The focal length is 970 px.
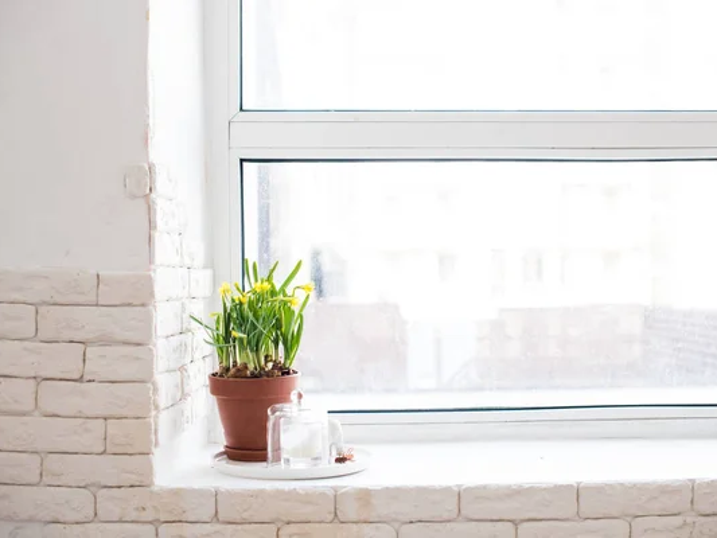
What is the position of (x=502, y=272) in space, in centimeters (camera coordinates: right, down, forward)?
(33, 1, 221)

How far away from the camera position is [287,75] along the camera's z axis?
2.20m

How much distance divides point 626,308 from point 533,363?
0.82 ft

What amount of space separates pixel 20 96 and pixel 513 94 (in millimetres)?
1081

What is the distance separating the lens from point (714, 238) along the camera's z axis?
224cm

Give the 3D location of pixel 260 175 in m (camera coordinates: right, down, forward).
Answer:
(-0.22, -0.21, 2.19)

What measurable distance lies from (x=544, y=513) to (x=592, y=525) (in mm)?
94

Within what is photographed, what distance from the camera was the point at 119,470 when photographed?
1716mm

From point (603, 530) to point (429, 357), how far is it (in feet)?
1.89

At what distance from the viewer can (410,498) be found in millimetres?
1758

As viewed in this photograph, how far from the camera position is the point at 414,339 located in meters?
2.19

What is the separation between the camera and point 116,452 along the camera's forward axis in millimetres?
1714

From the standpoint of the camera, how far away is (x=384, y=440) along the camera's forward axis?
2.15 m

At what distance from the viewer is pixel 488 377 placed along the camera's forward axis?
86.7 inches

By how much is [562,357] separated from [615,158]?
1.54 feet

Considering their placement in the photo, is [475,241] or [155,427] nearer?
[155,427]

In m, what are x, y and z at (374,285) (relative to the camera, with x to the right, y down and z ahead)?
(0.04, 0.04, 2.20)

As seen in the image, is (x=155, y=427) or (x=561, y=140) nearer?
(x=155, y=427)

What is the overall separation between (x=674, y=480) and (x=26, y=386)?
1194 millimetres

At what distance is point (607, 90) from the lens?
223 centimetres

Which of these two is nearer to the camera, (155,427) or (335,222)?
(155,427)
